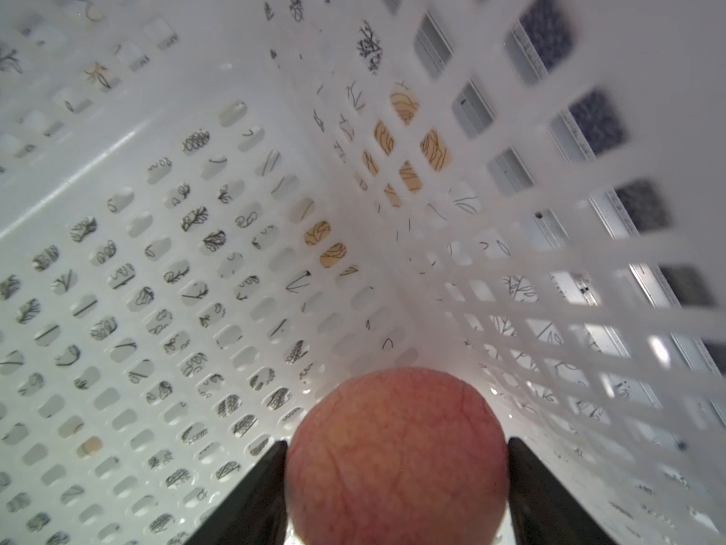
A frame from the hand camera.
the white basket at pixel x=138, y=241 left/right from fingers (cm; count right as positive): -9.1
gripper tip distance to the peach at pixel x=398, y=470 (cm): 2.1
TCP to the white basket at pixel x=138, y=241 along tool axis (cm): 4.1
